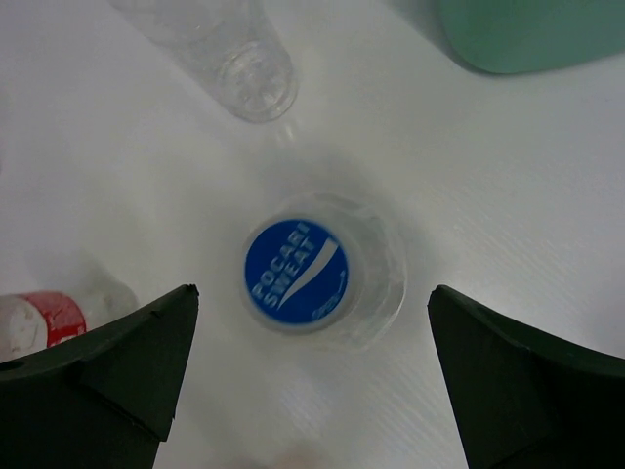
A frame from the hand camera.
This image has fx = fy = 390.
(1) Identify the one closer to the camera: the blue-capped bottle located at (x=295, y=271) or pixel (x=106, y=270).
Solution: the blue-capped bottle located at (x=295, y=271)
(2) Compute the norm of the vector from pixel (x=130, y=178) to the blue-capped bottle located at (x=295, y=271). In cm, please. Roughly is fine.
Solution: about 30 cm
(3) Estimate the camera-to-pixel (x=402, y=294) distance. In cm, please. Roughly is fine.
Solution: about 29 cm
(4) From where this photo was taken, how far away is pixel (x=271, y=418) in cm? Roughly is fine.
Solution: about 30 cm
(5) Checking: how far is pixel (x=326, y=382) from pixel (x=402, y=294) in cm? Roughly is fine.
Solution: about 9 cm
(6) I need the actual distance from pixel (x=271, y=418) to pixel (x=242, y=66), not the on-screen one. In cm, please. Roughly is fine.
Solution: about 28 cm
